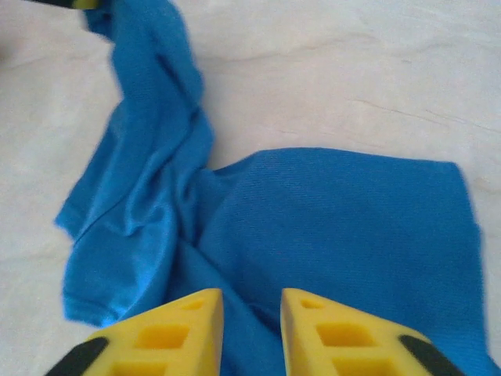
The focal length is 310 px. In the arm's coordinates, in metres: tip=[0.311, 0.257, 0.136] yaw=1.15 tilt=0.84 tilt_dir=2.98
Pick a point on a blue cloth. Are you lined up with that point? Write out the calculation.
Blue cloth: pixel (376, 234)
Where the gripper would land if it went straight down: (302, 301)
Offset right in the image: about 0.050 m
Offset up in the image: about 0.039 m
Image right, in the arm's axes = (cos(yaw), sin(yaw)) = (cos(1.15), sin(1.15)) = (0.408, 0.913)
Image up, in the arm's axes = (-sin(yaw), cos(yaw)) = (-0.913, 0.408)
Move = offset right * image right + offset up * image up = 0.050 * (0.408, 0.913) + 0.039 * (-0.913, 0.408) = (-0.015, 0.062) m
Target = tip + move = (0.311, 0.257) + (-0.015, 0.062) = (0.296, 0.319) m
Length of the move = sqrt((-0.015)^2 + 0.062^2) = 0.064 m
Lined up (within 0.02 m)? 0.064 >= 0.02, so no
